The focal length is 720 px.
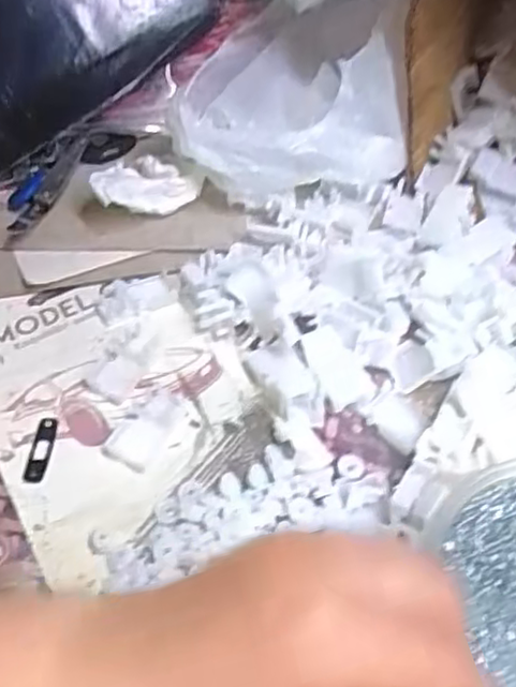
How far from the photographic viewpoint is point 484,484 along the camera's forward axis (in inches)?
11.85

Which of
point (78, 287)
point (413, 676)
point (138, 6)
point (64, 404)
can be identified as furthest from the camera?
point (138, 6)

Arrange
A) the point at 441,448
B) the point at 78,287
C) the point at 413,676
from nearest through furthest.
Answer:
the point at 413,676 → the point at 441,448 → the point at 78,287

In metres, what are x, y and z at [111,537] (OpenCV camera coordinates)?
(-0.068, 0.090, 0.339)

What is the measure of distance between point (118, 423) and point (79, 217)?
163 millimetres

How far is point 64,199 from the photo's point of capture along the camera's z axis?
47.7cm

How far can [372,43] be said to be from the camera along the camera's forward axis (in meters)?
0.411

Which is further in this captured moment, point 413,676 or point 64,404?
point 64,404

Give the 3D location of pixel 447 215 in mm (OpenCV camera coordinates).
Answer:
(119, -80, 448)

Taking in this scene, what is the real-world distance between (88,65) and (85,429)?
0.273 m

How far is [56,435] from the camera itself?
1.217 feet

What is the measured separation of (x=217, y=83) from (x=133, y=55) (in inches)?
2.74

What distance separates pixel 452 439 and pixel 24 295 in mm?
257

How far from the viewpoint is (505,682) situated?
0.259 meters

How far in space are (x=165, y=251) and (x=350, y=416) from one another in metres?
0.158

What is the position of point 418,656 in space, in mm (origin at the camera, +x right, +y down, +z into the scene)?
(43, 84, 198)

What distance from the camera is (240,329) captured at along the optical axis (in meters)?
0.406

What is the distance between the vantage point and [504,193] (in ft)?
1.511

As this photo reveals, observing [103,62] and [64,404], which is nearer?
[64,404]

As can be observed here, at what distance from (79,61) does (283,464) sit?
32.6 centimetres

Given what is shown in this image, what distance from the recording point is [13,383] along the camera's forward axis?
0.389 m

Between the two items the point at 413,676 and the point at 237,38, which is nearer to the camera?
the point at 413,676

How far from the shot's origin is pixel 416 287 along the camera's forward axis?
400mm
